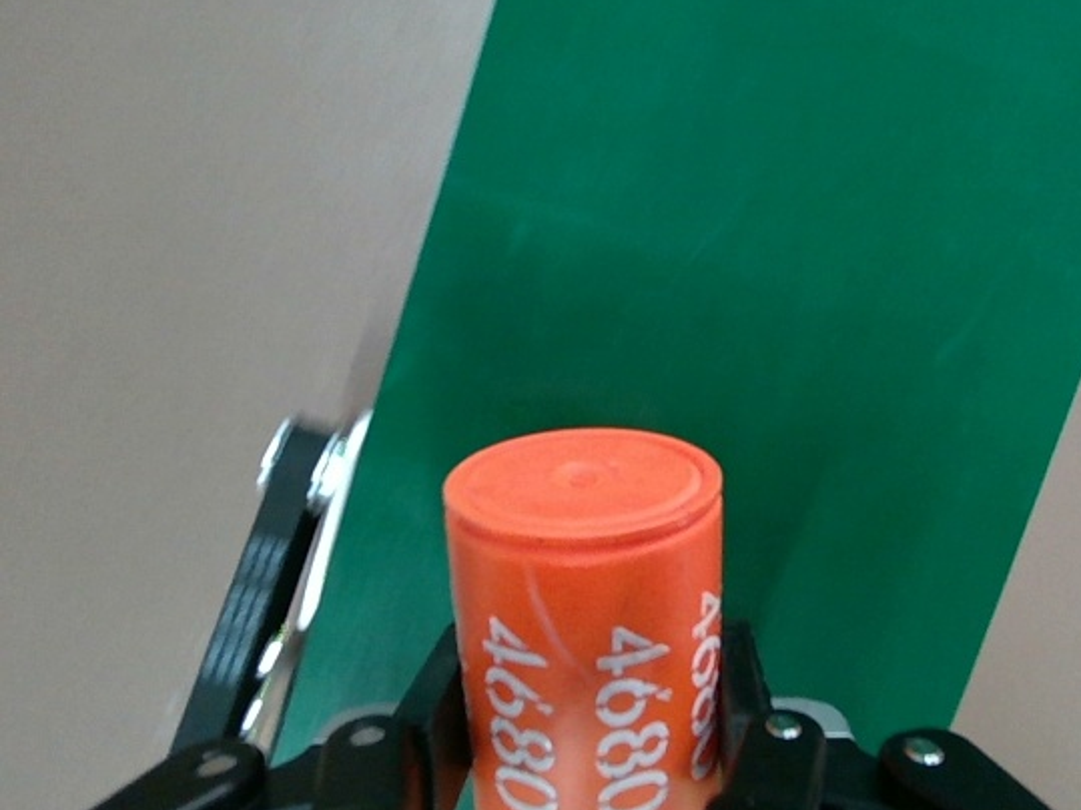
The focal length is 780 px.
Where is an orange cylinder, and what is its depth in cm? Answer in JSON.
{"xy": [586, 530], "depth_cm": 11.2}
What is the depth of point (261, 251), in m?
0.225
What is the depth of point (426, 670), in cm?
13.9
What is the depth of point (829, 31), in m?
0.161
